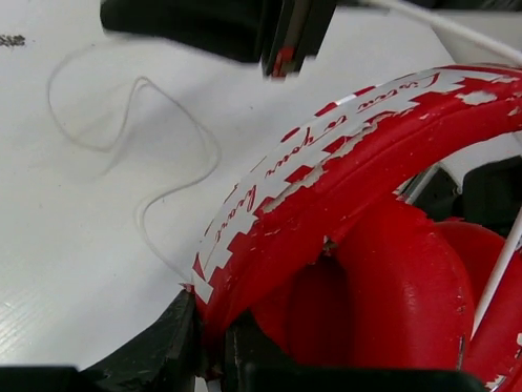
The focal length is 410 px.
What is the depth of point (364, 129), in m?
0.10
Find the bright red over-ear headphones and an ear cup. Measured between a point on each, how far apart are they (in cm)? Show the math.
Bright red over-ear headphones: at (340, 268), depth ≈ 11.6 cm
Ear cup: at (411, 293), depth ≈ 10.4 cm
Difference across the image ≈ 1.6 cm
Depth difference = 11.6 - 10.4 = 1.2 cm
Total distance = √(difference across the image² + depth difference²) = √(1.6² + 1.2²) = 2.0 cm
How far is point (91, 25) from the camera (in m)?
0.40
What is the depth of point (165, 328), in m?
0.10
